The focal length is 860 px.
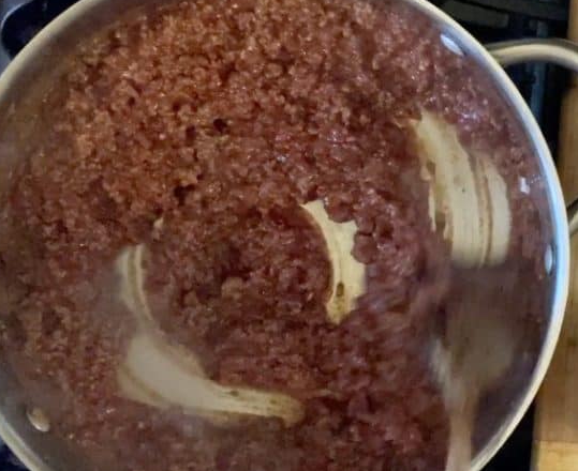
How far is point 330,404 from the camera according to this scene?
0.73 meters

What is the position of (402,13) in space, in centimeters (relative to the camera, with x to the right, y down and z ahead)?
(8, -16, 61)

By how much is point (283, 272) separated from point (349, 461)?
0.17 metres

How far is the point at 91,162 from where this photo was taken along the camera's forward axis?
68 cm

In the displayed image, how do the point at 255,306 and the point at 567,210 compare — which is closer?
the point at 567,210

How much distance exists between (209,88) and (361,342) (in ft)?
0.83

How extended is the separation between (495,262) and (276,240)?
7.5 inches

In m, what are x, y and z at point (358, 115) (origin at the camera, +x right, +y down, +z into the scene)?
(0.06, -0.10, 0.69)

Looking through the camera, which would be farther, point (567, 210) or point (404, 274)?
point (404, 274)

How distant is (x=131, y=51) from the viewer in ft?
2.11

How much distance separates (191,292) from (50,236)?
0.13m

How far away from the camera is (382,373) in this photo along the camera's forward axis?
28.4 inches

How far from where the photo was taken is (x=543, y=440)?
0.66 m

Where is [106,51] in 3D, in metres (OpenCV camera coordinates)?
(-0.13, -0.14, 0.64)

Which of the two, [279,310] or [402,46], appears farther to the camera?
[279,310]

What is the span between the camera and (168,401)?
0.76 meters

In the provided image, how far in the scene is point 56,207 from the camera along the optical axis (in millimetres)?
681

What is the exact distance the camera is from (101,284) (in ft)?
2.41

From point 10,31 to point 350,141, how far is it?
0.89 ft

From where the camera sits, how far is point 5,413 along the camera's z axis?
627 mm

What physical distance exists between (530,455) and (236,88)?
39cm
